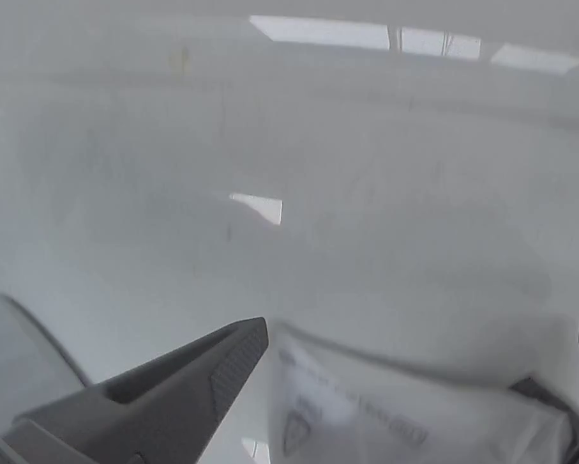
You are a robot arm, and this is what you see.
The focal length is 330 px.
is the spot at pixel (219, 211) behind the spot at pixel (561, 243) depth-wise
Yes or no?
yes
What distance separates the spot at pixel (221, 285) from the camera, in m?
0.119 metres
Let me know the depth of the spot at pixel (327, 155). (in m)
0.099 metres
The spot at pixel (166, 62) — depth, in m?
0.113 metres
